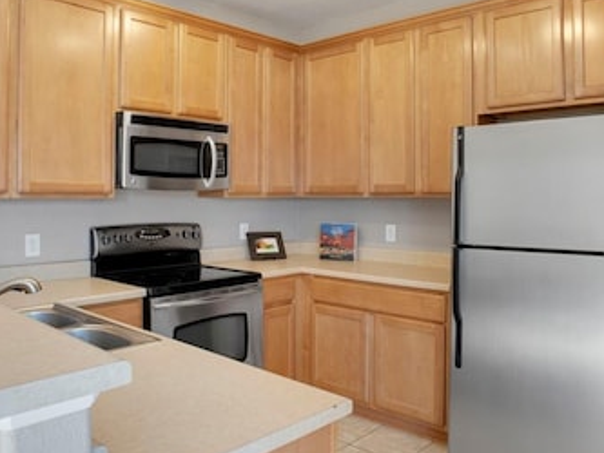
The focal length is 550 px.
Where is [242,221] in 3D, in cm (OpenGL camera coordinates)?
(-42, 3, -385)

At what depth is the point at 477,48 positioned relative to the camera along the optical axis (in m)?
2.99

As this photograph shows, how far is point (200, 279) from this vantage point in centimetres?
282

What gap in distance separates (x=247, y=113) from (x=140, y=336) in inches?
84.4

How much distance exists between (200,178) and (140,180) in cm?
39

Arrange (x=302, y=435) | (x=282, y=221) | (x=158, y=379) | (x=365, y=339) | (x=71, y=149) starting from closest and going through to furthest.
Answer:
1. (x=302, y=435)
2. (x=158, y=379)
3. (x=71, y=149)
4. (x=365, y=339)
5. (x=282, y=221)

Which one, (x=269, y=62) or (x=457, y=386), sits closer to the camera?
(x=457, y=386)

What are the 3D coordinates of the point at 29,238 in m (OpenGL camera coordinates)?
(-1.41, -0.06, -2.83)

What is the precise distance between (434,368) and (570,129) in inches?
53.7

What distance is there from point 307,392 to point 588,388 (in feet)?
5.05

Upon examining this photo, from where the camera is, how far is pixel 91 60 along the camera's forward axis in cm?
272

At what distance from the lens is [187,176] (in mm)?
3135

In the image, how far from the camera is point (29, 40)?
2.50 m

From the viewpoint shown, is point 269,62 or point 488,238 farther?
point 269,62

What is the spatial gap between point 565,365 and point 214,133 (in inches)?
85.8

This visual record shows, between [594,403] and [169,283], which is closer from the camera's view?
[594,403]

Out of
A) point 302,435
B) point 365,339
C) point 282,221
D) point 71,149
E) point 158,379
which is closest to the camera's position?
point 302,435

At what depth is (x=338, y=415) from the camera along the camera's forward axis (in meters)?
1.12

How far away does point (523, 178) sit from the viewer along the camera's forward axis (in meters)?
2.38

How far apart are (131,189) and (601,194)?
2252 millimetres

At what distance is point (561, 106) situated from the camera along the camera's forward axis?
2.78m

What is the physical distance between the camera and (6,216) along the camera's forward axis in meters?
2.75

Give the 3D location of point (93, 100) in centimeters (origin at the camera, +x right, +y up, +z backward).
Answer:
(-104, 63, -273)
